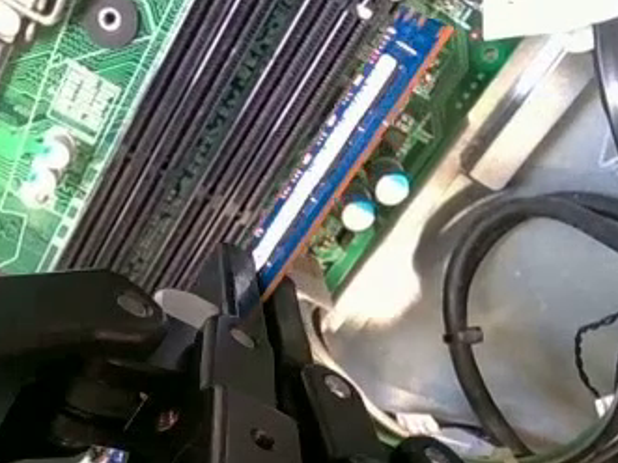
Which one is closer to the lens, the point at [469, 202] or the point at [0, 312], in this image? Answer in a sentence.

The point at [469, 202] and the point at [0, 312] differ in depth, and the closer of them is the point at [0, 312].

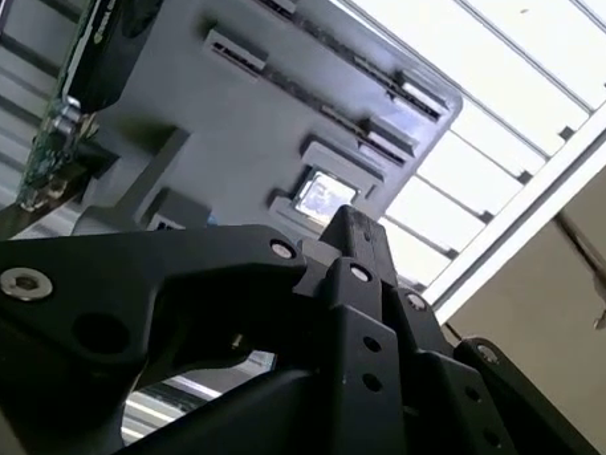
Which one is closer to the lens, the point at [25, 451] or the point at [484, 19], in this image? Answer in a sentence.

The point at [25, 451] and the point at [484, 19] differ in depth, and the closer of them is the point at [25, 451].

